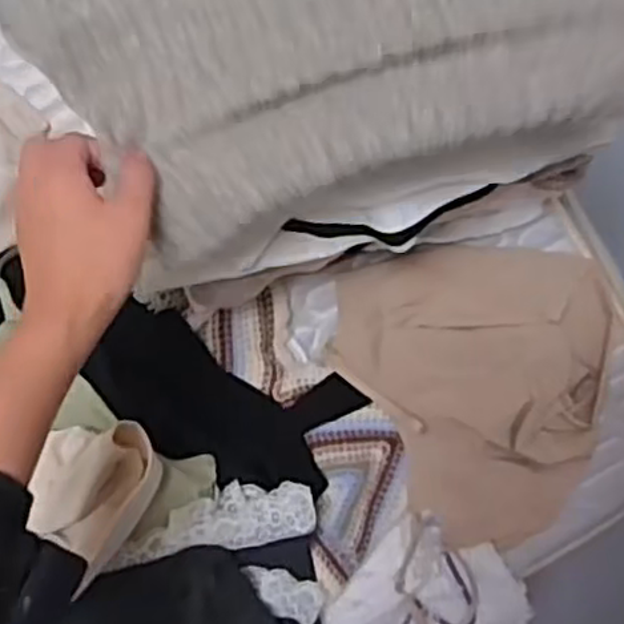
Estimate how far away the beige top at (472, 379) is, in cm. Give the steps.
Edge pixels: (464, 244), (464, 549)
True size ≈ 27.3 cm
Size in pixels = 549 − 244 = 305 px
Focal length ≈ 860 px
Depth = focal length × true size ÷ size in pixels = 860 × 27.3 ÷ 305 = 77.0 cm
